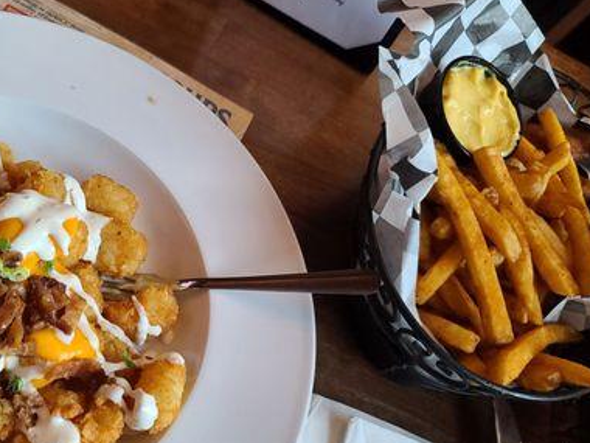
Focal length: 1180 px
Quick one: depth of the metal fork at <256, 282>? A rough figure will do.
60 cm
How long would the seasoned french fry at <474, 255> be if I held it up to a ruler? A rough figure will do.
10 cm
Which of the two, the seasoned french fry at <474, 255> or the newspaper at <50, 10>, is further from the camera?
the newspaper
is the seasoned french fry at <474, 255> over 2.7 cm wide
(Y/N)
N
